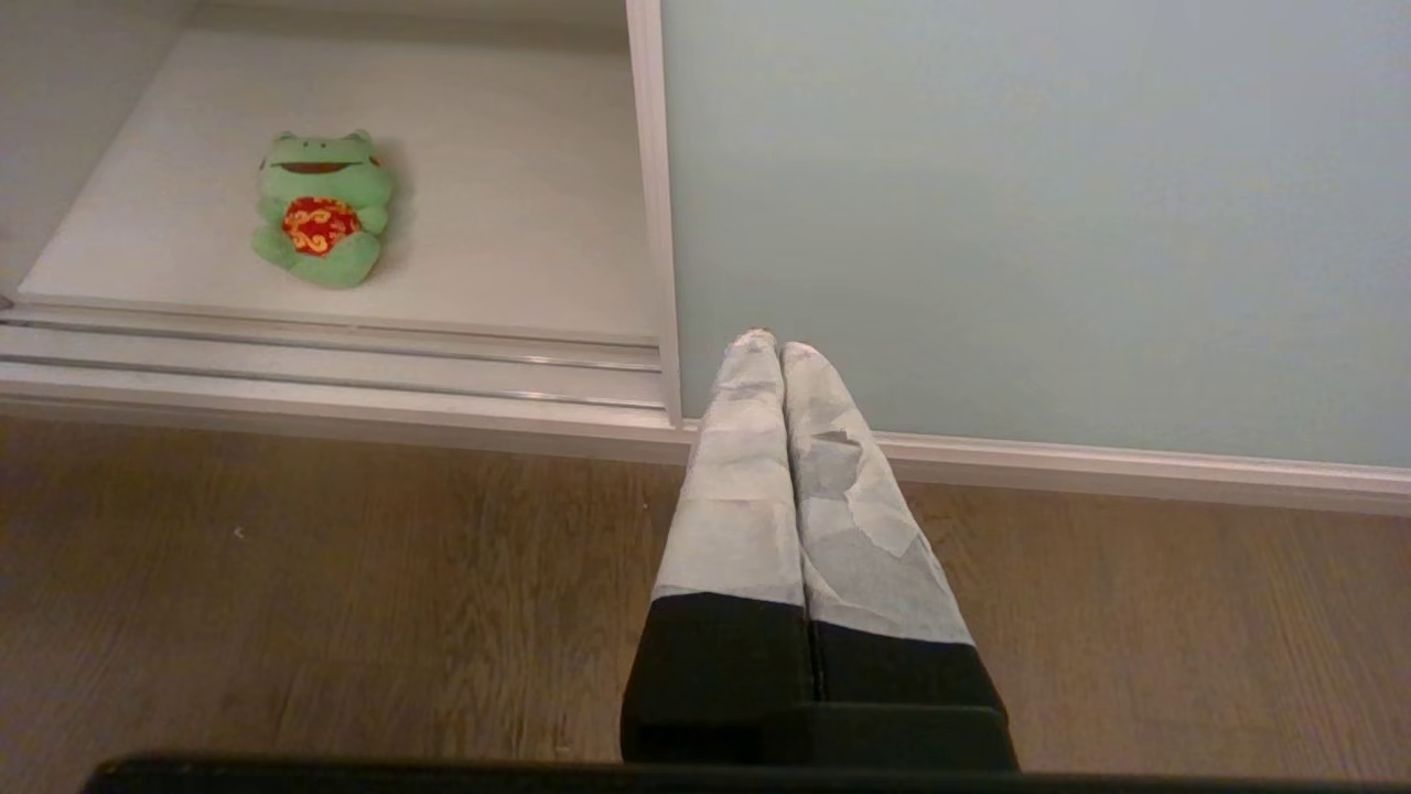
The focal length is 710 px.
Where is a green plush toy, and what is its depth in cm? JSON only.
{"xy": [325, 183], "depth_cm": 71.0}
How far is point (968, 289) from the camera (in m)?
0.472
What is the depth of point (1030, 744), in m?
0.636
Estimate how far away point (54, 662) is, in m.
0.640
